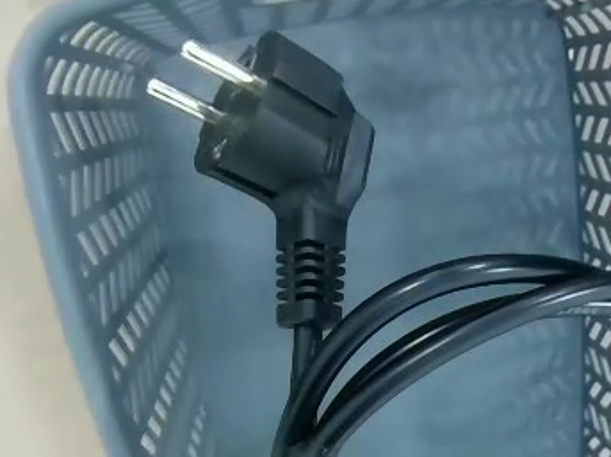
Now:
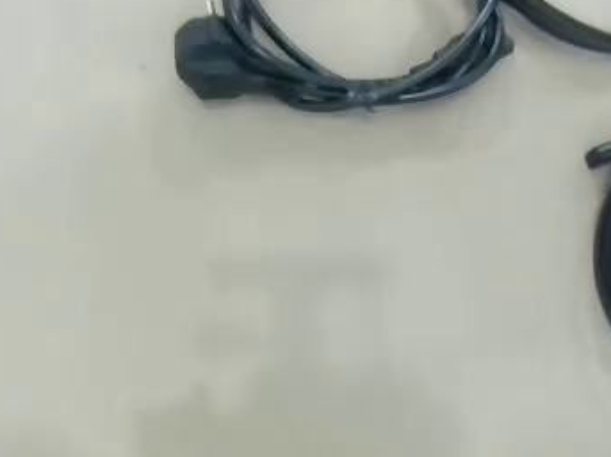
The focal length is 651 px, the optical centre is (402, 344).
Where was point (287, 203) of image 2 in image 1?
out of view
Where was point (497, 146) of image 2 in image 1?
out of view
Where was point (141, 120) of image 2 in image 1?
out of view
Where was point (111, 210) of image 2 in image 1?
out of view
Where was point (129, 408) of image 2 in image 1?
out of view
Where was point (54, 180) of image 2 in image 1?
out of view
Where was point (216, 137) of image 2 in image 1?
out of view
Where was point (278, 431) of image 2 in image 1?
out of view
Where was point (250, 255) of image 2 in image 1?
out of view
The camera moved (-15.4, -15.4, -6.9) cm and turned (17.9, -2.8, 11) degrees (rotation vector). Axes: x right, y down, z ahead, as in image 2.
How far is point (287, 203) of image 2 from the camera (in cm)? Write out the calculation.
Match in image 1: out of view, so can't triangulate
Depth by eye ~ 32.0 cm
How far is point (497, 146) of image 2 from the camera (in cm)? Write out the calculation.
Match in image 1: out of view, so can't triangulate
Depth by eye ~ 34.3 cm
